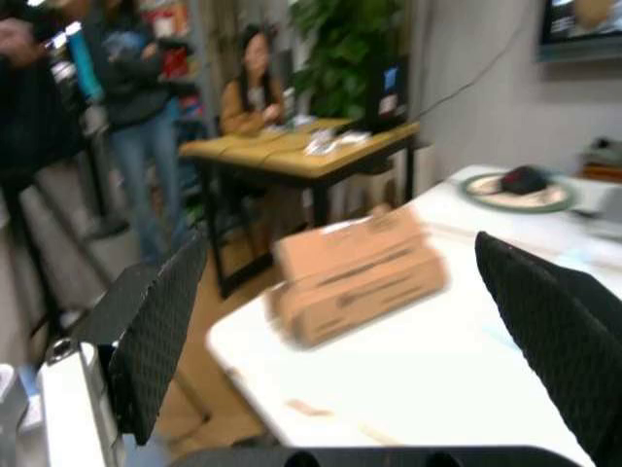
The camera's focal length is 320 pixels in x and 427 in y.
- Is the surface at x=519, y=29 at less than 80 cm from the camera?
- nope
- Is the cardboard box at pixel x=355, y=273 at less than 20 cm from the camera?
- nope
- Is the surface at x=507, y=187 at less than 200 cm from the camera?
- yep
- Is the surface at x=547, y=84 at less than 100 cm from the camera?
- nope
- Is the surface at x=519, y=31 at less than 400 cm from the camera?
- yep
